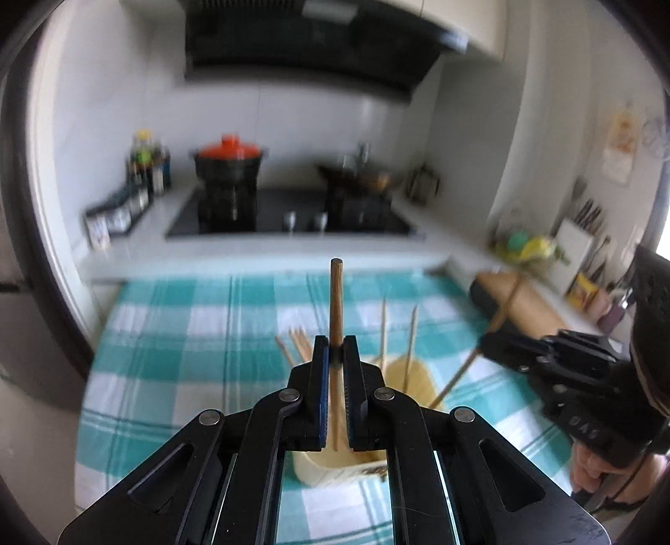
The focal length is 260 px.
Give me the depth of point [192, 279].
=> 0.526m
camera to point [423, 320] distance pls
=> 0.550m
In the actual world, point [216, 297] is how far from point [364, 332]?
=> 0.313m
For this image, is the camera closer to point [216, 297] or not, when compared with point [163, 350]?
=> no
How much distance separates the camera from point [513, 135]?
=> 0.619m
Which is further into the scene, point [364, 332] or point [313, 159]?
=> point [313, 159]
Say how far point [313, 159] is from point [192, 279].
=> 0.731m
